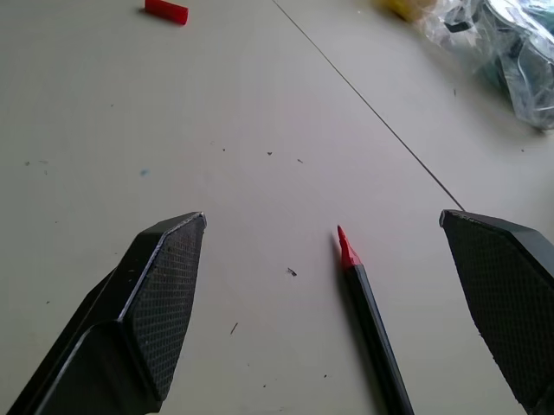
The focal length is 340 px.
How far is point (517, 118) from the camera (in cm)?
37.4
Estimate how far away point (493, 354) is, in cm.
7.8
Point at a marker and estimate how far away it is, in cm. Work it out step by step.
Pixel: (367, 312)
Edges: (360, 325), (381, 318)
Size in pixels = sqrt((381 - 360)^2 + (325 - 318)^2) = 22 px
Actual size: about 1.1 cm
Distance from the camera = focal length * actual size / size in pixels = 340 * 1.1 / 22 = 17.0 cm
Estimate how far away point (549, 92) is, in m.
0.34
